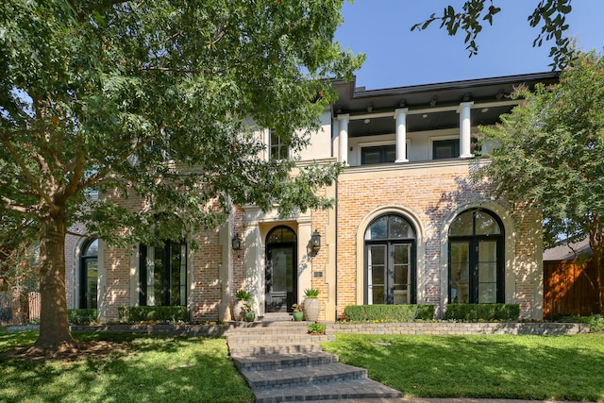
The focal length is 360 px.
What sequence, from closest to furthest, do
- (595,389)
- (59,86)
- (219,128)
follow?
1. (59,86)
2. (595,389)
3. (219,128)

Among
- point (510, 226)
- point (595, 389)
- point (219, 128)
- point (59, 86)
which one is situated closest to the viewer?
point (59, 86)

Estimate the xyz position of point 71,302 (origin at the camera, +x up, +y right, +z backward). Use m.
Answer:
(-3.82, -8.72, -13.46)

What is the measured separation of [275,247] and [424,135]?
6759 millimetres

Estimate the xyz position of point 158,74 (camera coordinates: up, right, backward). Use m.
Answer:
(1.93, -2.18, -5.38)

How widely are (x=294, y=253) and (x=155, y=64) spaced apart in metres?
7.06

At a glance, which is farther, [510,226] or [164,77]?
[510,226]

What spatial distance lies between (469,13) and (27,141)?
23.2 feet

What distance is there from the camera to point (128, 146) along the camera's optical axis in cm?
684

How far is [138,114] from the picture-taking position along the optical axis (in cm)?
526

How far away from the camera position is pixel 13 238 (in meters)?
8.45

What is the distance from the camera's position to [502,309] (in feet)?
31.5

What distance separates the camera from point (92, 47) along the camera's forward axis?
4008 mm

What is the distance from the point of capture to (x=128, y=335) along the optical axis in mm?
9391

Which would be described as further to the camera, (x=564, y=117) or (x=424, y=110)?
(x=424, y=110)

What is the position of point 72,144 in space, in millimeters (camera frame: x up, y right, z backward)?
(1023, -4151, -6434)

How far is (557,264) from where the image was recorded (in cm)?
1072

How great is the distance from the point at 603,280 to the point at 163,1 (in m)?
12.9

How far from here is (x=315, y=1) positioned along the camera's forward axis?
537 centimetres

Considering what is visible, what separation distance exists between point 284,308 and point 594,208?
27.7ft

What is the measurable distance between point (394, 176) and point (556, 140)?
404 centimetres

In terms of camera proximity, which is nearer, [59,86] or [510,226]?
[59,86]

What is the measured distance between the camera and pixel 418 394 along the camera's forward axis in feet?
16.7
